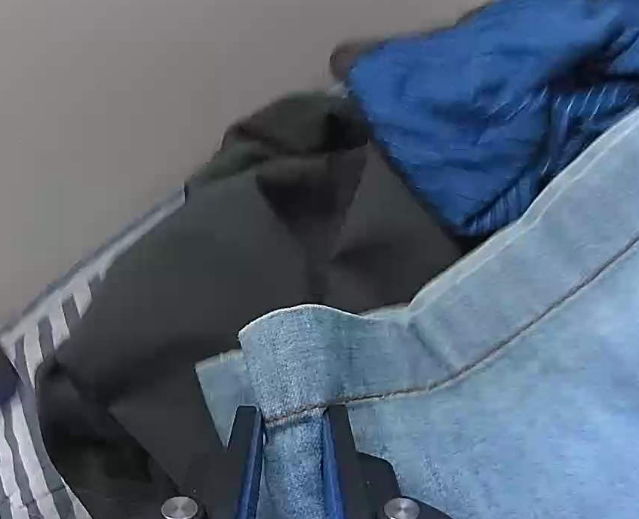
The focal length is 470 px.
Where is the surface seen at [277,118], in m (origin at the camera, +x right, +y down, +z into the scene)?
(-0.018, -0.064, 0.204)

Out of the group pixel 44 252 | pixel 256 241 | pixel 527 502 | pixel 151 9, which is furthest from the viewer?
pixel 44 252

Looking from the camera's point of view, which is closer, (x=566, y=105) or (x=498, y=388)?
(x=498, y=388)

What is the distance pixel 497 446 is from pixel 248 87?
0.25 meters

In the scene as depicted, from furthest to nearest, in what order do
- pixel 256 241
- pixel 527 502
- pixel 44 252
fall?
pixel 44 252, pixel 256 241, pixel 527 502

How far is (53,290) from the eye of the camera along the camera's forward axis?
26.6cm

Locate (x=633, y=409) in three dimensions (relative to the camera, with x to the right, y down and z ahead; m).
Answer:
(0.087, 0.038, 0.103)

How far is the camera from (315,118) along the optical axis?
201 mm

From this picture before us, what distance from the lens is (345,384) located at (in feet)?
0.41

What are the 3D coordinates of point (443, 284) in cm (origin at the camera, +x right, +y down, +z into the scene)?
(3.8, 0.7, 13.9)

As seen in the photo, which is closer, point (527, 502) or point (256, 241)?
point (527, 502)

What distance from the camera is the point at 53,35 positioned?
0.20m

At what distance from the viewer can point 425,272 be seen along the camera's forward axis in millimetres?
150

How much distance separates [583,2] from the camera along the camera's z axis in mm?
169

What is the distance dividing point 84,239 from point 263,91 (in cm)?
15.0

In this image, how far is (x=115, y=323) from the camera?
132 millimetres

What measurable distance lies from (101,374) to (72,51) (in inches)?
7.04

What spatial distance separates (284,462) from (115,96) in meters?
0.22

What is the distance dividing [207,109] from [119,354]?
0.626 feet

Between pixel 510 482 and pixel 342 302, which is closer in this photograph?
pixel 510 482

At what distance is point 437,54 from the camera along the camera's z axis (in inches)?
7.42

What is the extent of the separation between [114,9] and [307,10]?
0.12 meters

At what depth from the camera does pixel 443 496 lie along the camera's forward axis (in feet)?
0.35
